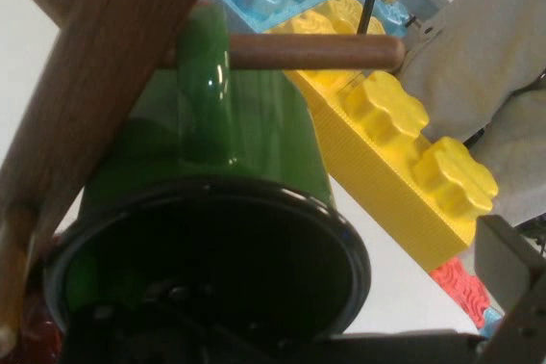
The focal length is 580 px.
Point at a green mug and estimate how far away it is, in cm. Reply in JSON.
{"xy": [210, 196], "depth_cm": 13.6}
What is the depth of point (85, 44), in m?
0.137
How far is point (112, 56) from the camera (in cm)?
13.8
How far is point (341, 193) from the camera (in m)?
0.600
